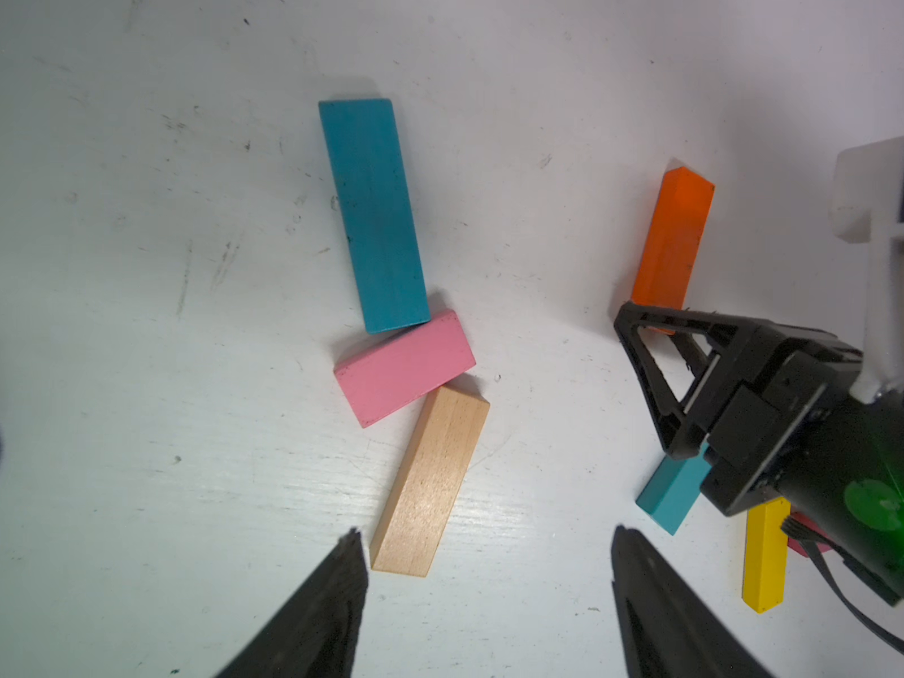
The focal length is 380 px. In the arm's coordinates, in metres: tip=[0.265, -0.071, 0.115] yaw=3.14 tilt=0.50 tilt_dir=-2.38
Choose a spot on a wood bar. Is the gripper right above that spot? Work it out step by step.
Wood bar: at (430, 482)
Spot straight below the gripper: (425, 422)
Offset right in the picture ~ 0.001 m
Offset up in the picture ~ -0.029 m
Picture right, in the arm's axes = (cos(yaw), sin(yaw)) = (cos(3.14), sin(3.14)) = (-1.000, 0.002)
Picture up, in the arm's axes = (-sin(yaw), cos(yaw)) = (-0.002, -1.000)
Move = offset right * picture right + offset up * picture up = 0.001 * (-1.000, 0.002) + (-0.029) * (-0.002, -1.000) = (-0.001, 0.029) m
New position = tip + move = (0.265, -0.071) + (-0.001, 0.029) = (0.264, -0.042) m
Distance to move = sqrt((-0.001)**2 + 0.029**2) = 0.029 m
Lined up (within 0.02 m)? 0.029 >= 0.02, so no
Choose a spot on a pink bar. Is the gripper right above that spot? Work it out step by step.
Pink bar: at (406, 366)
Spot straight below the gripper: (425, 422)
Offset right in the picture ~ -0.008 m
Offset up in the picture ~ 0.026 m
Picture right, in the arm's axes = (cos(yaw), sin(yaw)) = (cos(3.14), sin(3.14)) = (-1.000, 0.002)
Picture up, in the arm's axes = (-sin(yaw), cos(yaw)) = (-0.002, -1.000)
Move = offset right * picture right + offset up * picture up = -0.008 * (-1.000, 0.002) + 0.026 * (-0.002, -1.000) = (0.008, -0.026) m
New position = tip + move = (0.265, -0.071) + (0.008, -0.026) = (0.273, -0.097) m
Distance to move = sqrt(0.008**2 + (-0.026)**2) = 0.027 m
Lined up (within 0.02 m)? 0.027 >= 0.02, so no
